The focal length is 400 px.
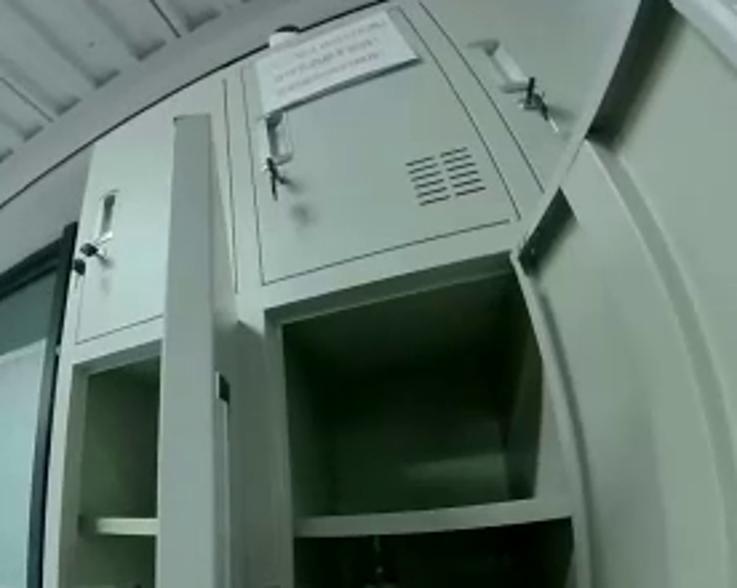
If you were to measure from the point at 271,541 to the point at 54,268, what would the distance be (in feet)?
7.285

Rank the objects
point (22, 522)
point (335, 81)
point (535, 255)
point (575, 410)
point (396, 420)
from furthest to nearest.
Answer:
point (22, 522) → point (396, 420) → point (335, 81) → point (535, 255) → point (575, 410)

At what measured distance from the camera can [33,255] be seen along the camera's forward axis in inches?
68.93

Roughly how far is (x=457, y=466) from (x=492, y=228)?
0.441 m

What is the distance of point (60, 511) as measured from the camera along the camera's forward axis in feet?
1.085

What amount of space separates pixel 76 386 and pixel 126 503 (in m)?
0.202

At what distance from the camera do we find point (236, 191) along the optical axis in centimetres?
49.6

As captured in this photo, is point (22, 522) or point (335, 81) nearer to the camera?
point (335, 81)

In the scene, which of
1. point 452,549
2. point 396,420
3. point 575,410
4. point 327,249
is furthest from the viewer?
point 396,420

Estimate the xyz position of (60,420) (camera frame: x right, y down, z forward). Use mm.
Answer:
(-385, 152, 392)

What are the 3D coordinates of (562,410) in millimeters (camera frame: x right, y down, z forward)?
(155, 82, 321)

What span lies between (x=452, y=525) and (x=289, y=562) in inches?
5.82

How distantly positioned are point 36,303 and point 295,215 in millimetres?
2115

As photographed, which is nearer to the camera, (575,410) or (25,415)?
(575,410)

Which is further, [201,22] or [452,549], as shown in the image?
[201,22]

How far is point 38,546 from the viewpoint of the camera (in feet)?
3.006

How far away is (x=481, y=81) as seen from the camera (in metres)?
0.498

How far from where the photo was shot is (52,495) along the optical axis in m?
0.342

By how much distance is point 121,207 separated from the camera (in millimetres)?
545

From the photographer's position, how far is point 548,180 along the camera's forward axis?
0.421 meters

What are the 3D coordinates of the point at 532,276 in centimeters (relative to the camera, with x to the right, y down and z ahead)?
(14.3, -1.8, 37.7)

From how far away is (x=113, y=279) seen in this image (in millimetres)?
481

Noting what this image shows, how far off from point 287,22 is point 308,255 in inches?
53.21
